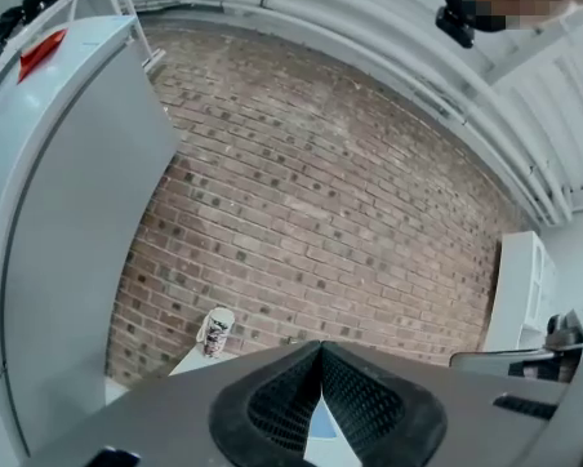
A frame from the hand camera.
<question>If I drew a straight line from the surface at <147, 226> to the surface at <315, 75>, how long would it be?
a: 2.508 meters
b: 1.186 meters</question>
<answer>b</answer>
<question>How far do you reckon the surface at <248, 111> is from the surface at <348, 120>?
a: 0.528 meters
b: 0.374 meters
c: 0.265 meters
d: 0.188 meters</question>
<answer>a</answer>
<question>Depth of the surface at <248, 111> minus depth of the surface at <147, 226>?
a: 0.142 meters
b: 0.271 meters
c: 0.075 meters
d: 0.516 meters</question>
<answer>a</answer>
<question>Estimate how far from the lens the surface at <357, 151> is.
a: 1.646 meters
b: 2.880 meters
c: 0.940 meters
d: 0.537 meters</question>
<answer>c</answer>
<question>Which is further off, the surface at <348, 120> or the surface at <399, 316>?
a: the surface at <399, 316>
b: the surface at <348, 120></question>
<answer>b</answer>
